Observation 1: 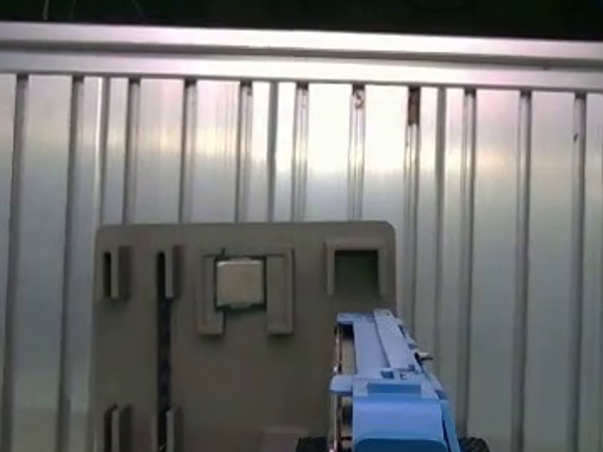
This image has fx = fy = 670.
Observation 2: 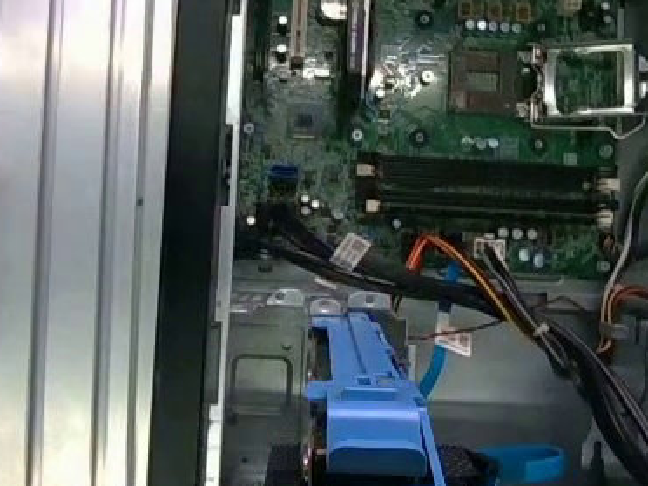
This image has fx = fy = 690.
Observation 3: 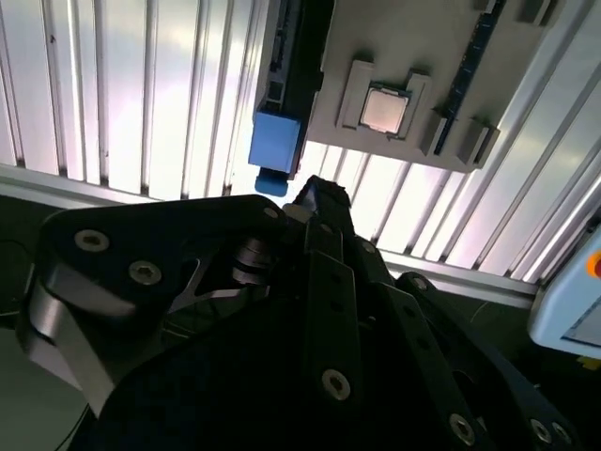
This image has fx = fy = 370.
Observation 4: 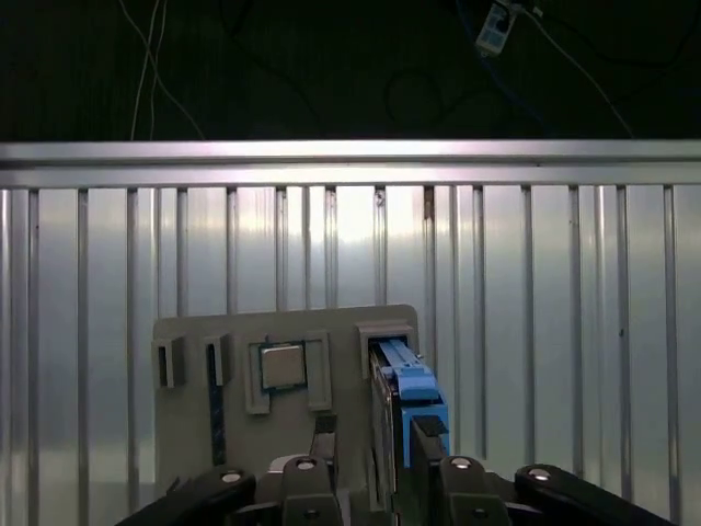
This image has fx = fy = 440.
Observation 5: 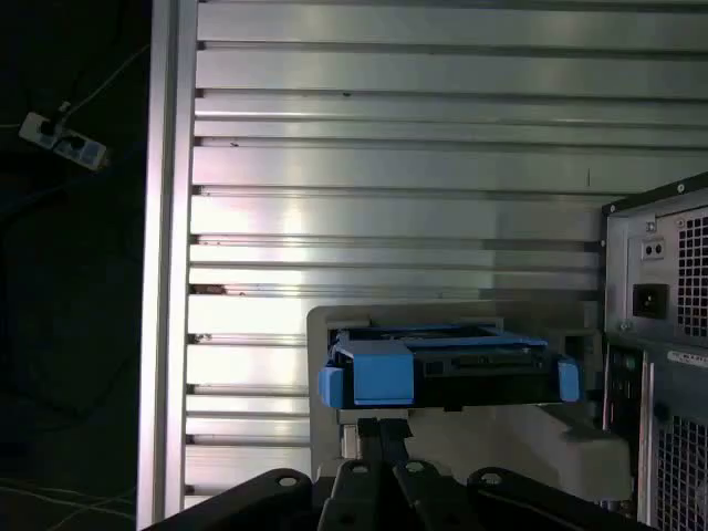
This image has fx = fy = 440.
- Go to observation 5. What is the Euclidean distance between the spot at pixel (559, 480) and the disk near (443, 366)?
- 0.092 meters
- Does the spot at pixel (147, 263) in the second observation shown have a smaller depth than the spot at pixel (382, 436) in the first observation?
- No
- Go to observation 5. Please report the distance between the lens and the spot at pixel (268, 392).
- 0.350 meters
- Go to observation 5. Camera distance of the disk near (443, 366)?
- 0.196 meters
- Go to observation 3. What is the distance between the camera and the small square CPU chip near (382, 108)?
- 0.305 meters
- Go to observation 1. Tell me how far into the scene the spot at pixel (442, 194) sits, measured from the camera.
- 0.472 meters
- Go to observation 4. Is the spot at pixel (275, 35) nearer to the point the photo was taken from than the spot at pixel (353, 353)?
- No
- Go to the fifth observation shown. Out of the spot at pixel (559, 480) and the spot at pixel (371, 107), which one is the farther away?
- The spot at pixel (371, 107)
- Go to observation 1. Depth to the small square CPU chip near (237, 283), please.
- 0.457 meters
